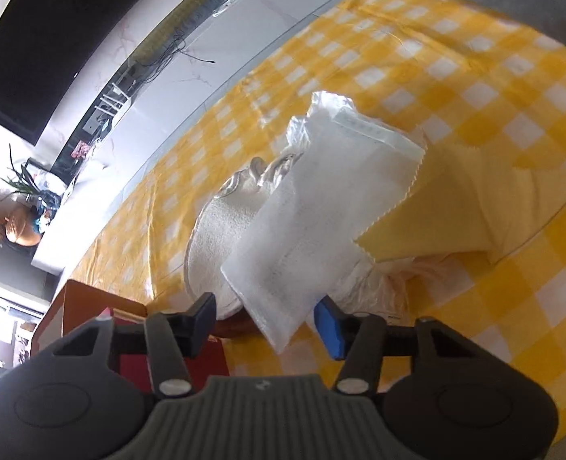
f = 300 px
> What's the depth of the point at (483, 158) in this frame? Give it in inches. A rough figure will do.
8 in
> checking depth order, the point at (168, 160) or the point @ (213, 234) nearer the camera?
The point @ (213, 234)
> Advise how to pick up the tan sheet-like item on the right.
Pinch it gently by an edge.
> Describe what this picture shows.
A black gripper is held over crumpled white and tan sheet-like items on a yellow-and-white checked cloth, with a dark red box at the lower left.
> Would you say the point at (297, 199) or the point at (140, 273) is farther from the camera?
The point at (140, 273)
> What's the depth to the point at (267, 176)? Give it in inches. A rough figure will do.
10 in
